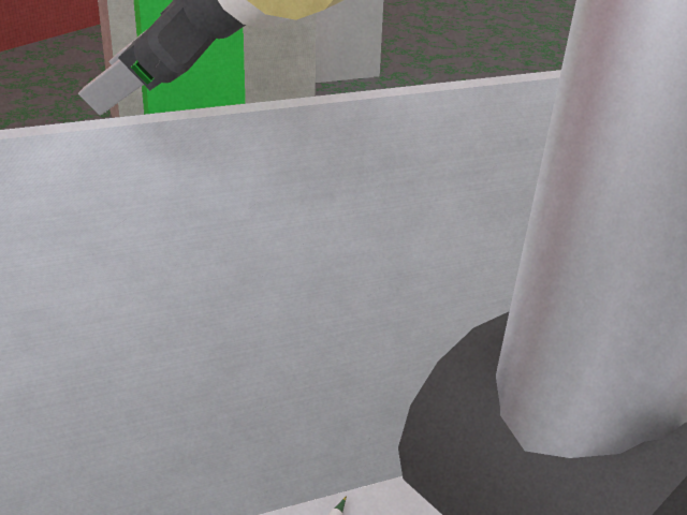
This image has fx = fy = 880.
<question>Which is closest to the camera between the spot at (302, 269) and the spot at (624, 459)?</question>
<answer>spot at (624, 459)</answer>
<question>Is the spot at (330, 474) located more distant from the camera compared to the spot at (494, 437)? Yes or no?</question>
<answer>Yes.</answer>
<question>What's the z-distance of the spot at (130, 407) from the camera in inches? Just the number.</question>
<answer>35.0</answer>
<question>Estimate depth: the spot at (319, 407). Report lengths in inches. Just the number.</question>
<answer>38.8</answer>
<question>What's the as-the-crow-flies distance from the spot at (319, 407) to the spot at (640, 474) in inches? Just the number.</question>
<answer>28.5</answer>
<question>What's the distance from my viewpoint to the spot at (640, 474) in inches? Just the number.</question>
<answer>11.0</answer>
<question>Any idea how far the spot at (130, 407) is from the spot at (302, 269) in inches? Just the number.</question>
<answer>8.8</answer>
<question>Could you work out the distance between the spot at (330, 474) and the spot at (624, 459) in inches? Just the number.</question>
<answer>31.2</answer>
